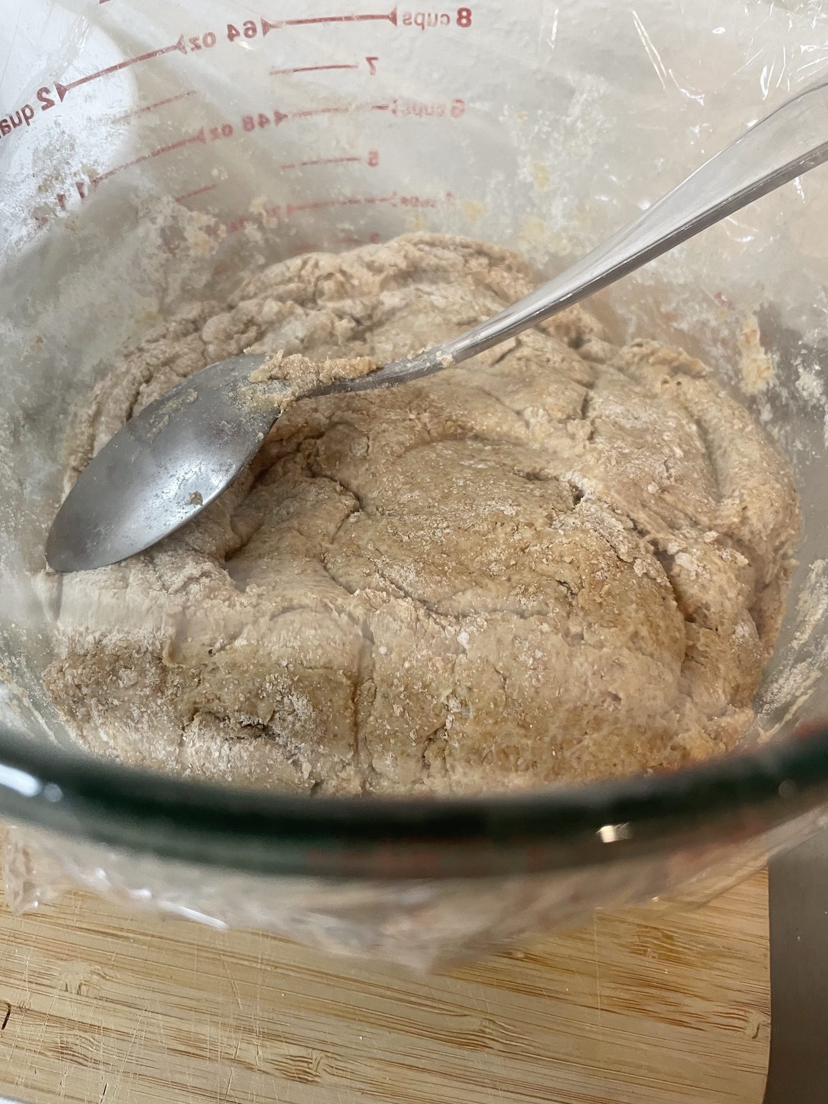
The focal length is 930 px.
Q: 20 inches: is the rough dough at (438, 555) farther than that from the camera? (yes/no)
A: no
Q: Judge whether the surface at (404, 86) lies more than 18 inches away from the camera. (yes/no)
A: no
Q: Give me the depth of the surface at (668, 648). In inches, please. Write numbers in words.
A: eight inches
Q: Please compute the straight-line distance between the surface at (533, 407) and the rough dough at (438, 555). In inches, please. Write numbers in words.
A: two inches
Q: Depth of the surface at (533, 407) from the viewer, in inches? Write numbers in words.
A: nine inches
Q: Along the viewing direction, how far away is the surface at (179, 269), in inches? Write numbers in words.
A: eleven inches
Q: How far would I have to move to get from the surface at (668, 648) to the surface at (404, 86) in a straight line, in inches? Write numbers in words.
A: seven inches
